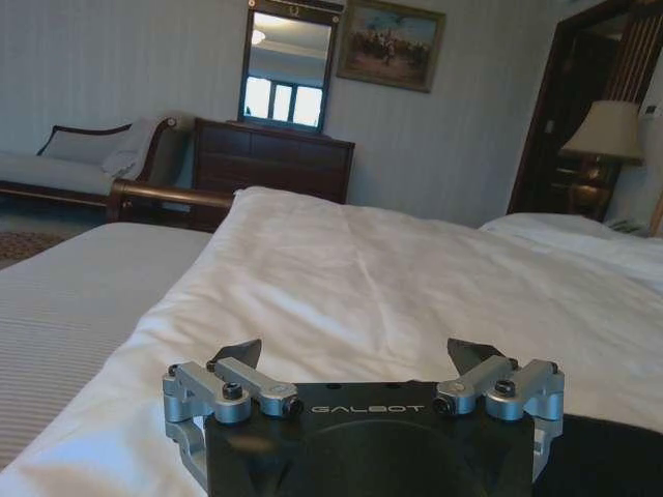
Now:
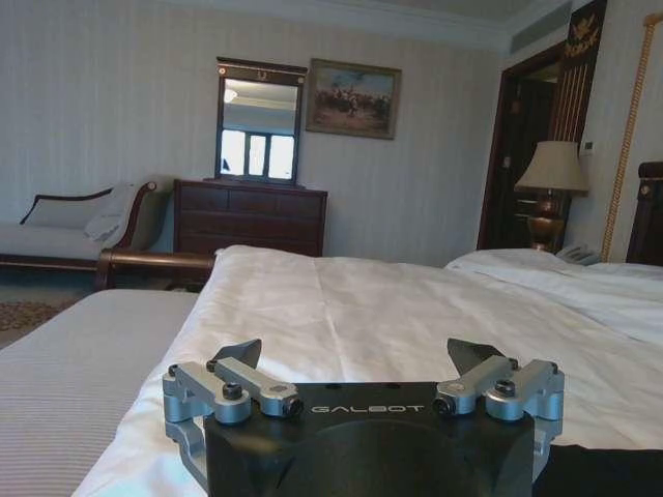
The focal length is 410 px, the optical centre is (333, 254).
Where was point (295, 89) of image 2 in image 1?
[329, 29]
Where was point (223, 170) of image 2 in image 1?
[246, 114]
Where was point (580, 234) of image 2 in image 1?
[627, 207]
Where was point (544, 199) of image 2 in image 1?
[592, 166]
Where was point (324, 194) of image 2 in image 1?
[351, 145]
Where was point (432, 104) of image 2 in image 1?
[475, 55]
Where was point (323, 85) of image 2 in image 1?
[359, 27]
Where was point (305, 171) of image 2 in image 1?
[332, 119]
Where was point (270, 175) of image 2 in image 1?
[296, 121]
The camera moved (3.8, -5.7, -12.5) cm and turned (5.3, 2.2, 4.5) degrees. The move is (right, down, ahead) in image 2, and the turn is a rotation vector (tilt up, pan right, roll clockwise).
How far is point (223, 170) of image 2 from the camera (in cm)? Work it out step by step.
Match in image 1: (246, 114)
Lens distortion: small
Corrected for the turn = (246, 114) rotated by (-5.3, -2.2, -4.5) degrees = (223, 162)
Parallax in y = 162 − 170 = -8 px, too small to triangulate
Depth by eye ≈ 346.3 cm
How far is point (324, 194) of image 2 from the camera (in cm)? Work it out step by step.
Match in image 1: (351, 145)
Lens distortion: small
Corrected for the turn = (351, 145) rotated by (-5.3, -2.2, -4.5) degrees = (328, 184)
Parallax in y = 184 − 194 = -10 px
Pixels from centre = 184 − 254 = -70 px
Depth = (focal length × move down − pixels from centre × move ahead) ÷ parallax = (410 × (-5.7) − (-70) × (-12.5)) ÷ (-10) = (-2337 − 875) ÷ (-10) = -3212 ÷ (-10) = 321.2 cm
